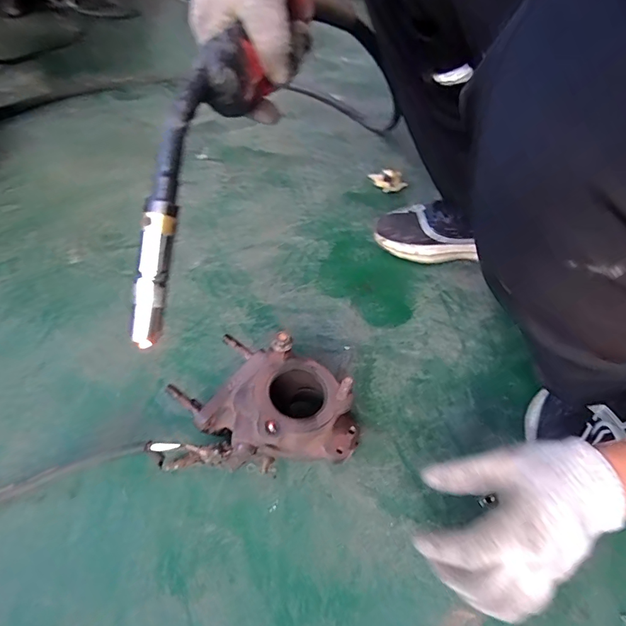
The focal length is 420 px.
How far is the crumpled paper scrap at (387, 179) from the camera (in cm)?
82.5
